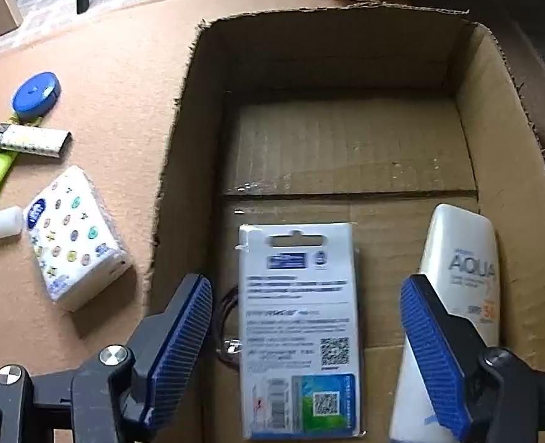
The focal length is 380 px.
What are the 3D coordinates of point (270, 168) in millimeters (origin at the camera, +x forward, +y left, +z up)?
(224, 1, 31)

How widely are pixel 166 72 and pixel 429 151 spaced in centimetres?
20.6

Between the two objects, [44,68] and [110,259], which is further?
[44,68]

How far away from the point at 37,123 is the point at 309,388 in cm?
29.4

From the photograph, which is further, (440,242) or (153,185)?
(153,185)

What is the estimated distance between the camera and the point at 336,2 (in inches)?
11.21

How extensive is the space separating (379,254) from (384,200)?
0.105ft

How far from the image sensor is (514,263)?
0.16 meters

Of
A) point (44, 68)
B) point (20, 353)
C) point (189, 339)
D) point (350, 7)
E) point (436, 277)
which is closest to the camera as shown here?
point (189, 339)

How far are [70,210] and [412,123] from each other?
0.714 ft

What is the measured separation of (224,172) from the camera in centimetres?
22.6

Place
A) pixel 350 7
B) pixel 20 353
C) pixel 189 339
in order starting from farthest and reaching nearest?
pixel 20 353 > pixel 350 7 > pixel 189 339

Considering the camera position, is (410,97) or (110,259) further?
(410,97)

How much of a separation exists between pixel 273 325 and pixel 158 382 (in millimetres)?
108

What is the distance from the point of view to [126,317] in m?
0.21

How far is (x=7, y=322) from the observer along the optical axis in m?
0.22

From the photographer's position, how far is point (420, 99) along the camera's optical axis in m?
0.23

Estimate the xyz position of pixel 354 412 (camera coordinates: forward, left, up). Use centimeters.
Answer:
(16.5, -3.7, -9.3)

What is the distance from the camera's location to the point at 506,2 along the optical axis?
27.0 centimetres

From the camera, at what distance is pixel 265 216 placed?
21.4 cm

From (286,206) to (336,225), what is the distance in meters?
0.03

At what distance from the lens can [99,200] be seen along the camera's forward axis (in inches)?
9.31

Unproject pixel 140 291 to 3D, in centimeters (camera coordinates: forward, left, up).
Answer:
(21.4, 7.8, -4.3)
